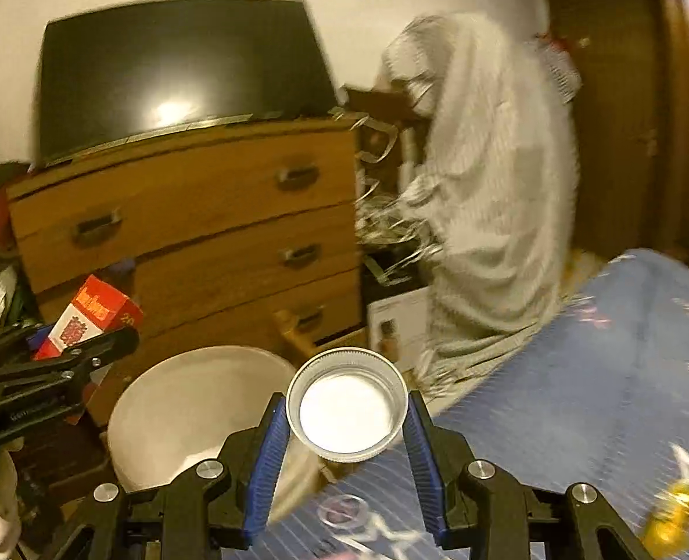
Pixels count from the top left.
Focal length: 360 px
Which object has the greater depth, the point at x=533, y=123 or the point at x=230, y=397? the point at x=533, y=123
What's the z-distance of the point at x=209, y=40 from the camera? 30.0 in
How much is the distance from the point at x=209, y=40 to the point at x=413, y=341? 42.4 in
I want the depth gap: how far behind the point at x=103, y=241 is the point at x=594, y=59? 42.5 in
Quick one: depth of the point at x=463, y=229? 43.8 in
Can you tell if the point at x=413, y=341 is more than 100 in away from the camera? no
